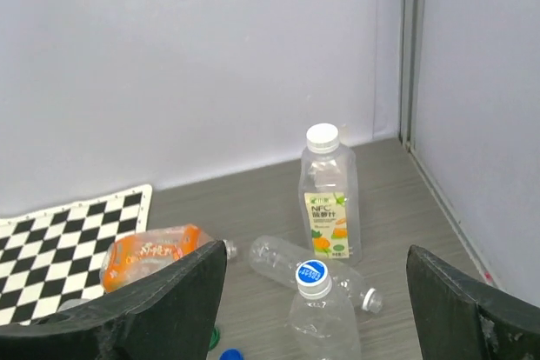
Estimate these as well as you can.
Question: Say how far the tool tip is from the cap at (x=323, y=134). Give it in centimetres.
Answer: 31.8 cm

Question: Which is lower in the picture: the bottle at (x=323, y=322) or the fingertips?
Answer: the bottle at (x=323, y=322)

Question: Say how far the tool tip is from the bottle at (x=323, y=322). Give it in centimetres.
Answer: 22.6 cm

